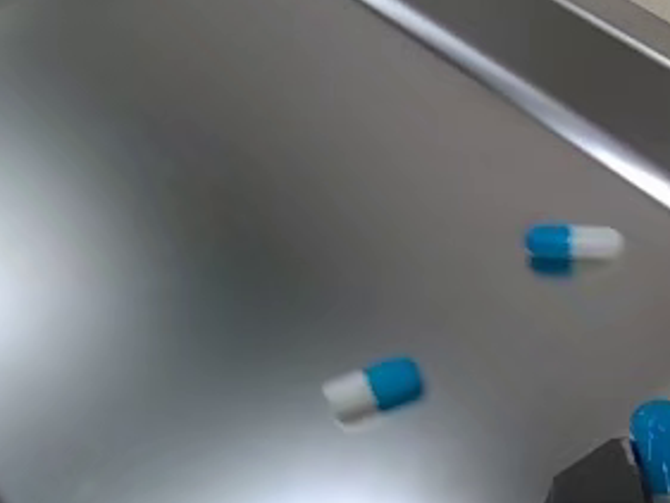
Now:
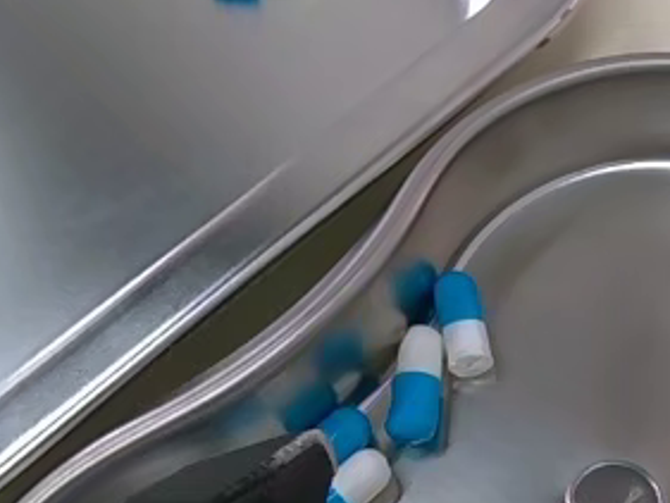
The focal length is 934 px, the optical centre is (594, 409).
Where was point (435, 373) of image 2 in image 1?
out of view
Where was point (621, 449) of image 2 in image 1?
out of view
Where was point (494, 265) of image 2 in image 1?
out of view
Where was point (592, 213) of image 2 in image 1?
out of view
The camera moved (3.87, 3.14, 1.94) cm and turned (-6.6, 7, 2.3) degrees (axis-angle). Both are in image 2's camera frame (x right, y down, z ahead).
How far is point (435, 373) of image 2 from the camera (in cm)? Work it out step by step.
Match in image 1: out of view, so can't triangulate
Depth ≈ 15.1 cm
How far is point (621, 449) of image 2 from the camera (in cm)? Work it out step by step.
Match in image 1: out of view, so can't triangulate
Depth ≈ 15.4 cm
